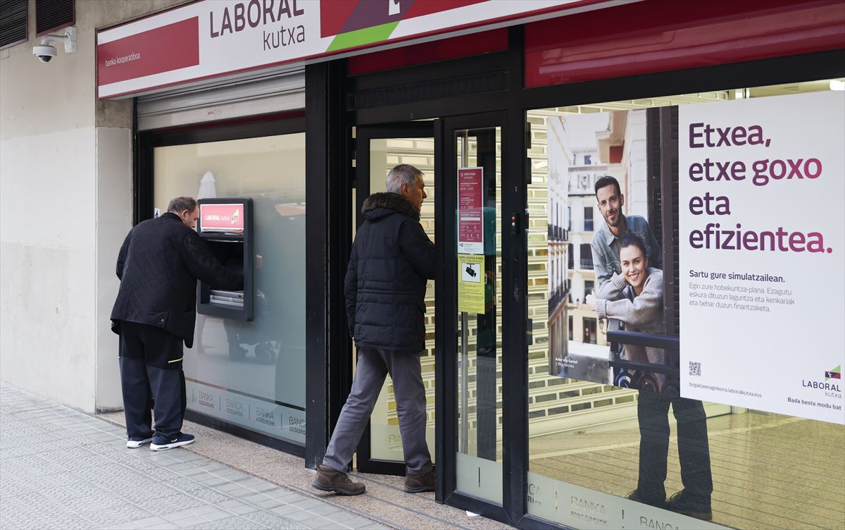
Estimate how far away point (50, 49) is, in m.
7.188
